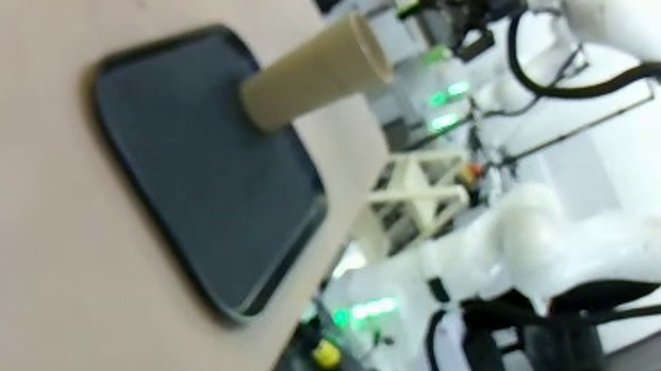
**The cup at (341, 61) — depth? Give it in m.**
~0.671 m

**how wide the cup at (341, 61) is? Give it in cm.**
~6.9 cm

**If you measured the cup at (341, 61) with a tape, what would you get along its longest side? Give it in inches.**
~6.6 in

